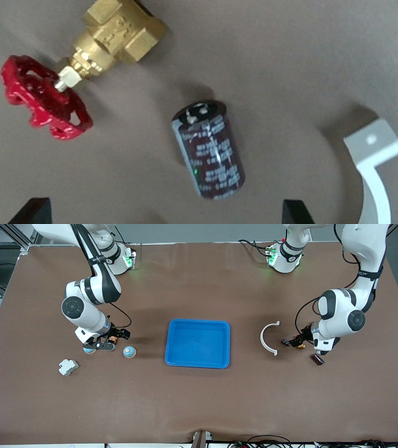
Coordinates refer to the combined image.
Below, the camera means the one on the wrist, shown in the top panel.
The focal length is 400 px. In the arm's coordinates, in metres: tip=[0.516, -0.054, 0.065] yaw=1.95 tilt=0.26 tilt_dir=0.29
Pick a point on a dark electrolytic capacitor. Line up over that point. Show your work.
Dark electrolytic capacitor: pixel (208, 149)
Where the gripper would land: (176, 136)
Gap right in the image ≈ 0.018 m
Gap up in the image ≈ 0.008 m (as if seen from straight overhead; perspective puts the point's pixel below the landing spot)
Image right, in the arm's axes = (cos(yaw), sin(yaw)) = (cos(1.95), sin(1.95)) = (-0.370, 0.929)
Image up, in the arm's axes = (-sin(yaw), cos(yaw)) = (-0.929, -0.370)
Move = gap right · image right + gap up · image up = 0.018 · (-0.370, 0.929) + 0.008 · (-0.929, -0.370) = (-0.014, 0.014) m
Target = tip + move = (0.516, -0.054) + (-0.014, 0.014) = (0.502, -0.040) m
Length of the move = √((-0.014)² + 0.014²) = 0.01980 m
Lined up before moving (within 0.02 m)? 0.01980 < 0.02, so yes
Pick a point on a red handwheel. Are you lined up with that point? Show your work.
Red handwheel: pixel (43, 94)
Where the gripper would land: (176, 136)
Gap right in the image ≈ -0.059 m
Gap up in the image ≈ 0.043 m
Image right, in the arm's axes = (cos(yaw), sin(yaw)) = (cos(1.95), sin(1.95)) = (-0.370, 0.929)
Image up, in the arm's axes = (-sin(yaw), cos(yaw)) = (-0.929, -0.370)
Move = gap right · image right + gap up · image up = -0.059 · (-0.370, 0.929) + 0.043 · (-0.929, -0.370) = (-0.018, -0.071) m
Target = tip + move = (0.516, -0.054) + (-0.018, -0.071) = (0.498, -0.125) m
Length of the move = √((-0.018)² + (-0.071)²) = 0.073 m
Lined up (within 0.02 m)? 0.073 ≥ 0.02, so no
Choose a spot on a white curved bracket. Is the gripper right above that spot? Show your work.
White curved bracket: pixel (368, 216)
Where the gripper would land: (176, 136)
Gap right in the image ≈ 0.113 m
Gap up in the image ≈ -0.047 m
Image right, in the arm's axes = (cos(yaw), sin(yaw)) = (cos(1.95), sin(1.95)) = (-0.370, 0.929)
Image up, in the arm's axes = (-sin(yaw), cos(yaw)) = (-0.929, -0.370)
Move = gap right · image right + gap up · image up = 0.113 · (-0.370, 0.929) + (-0.047) · (-0.929, -0.370) = (0.002, 0.122) m
Target = tip + move = (0.516, -0.054) + (0.002, 0.122) = (0.518, 0.068) m
Length of the move = √(0.002² + 0.122²) = 0.122 m
Lined up (within 0.02 m)? 0.122 ≥ 0.02, so no
